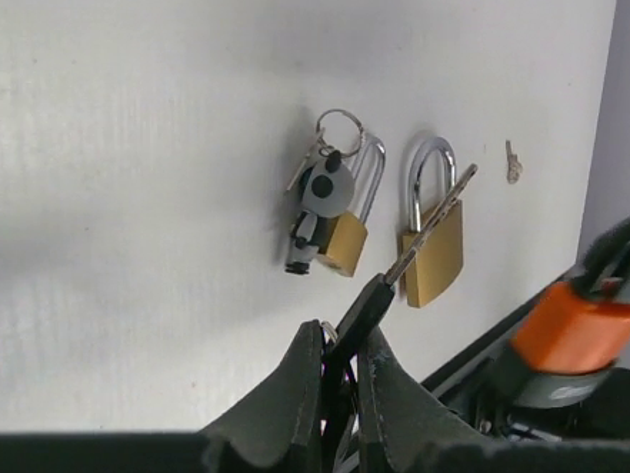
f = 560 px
pixel (280,336) observed depth (mm):
263
pixel (583,159) observed depth (mm):
670
pixel (345,270) observed depth (mm):
279
